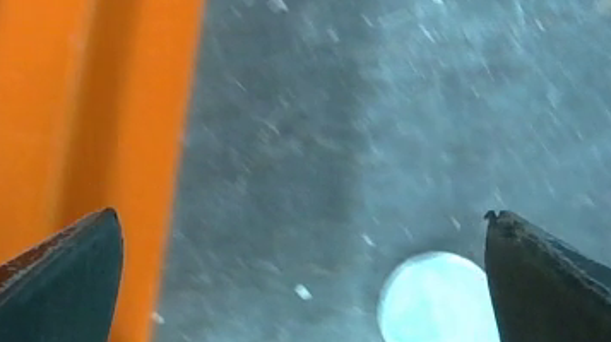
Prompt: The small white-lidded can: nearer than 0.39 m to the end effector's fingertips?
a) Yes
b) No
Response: a

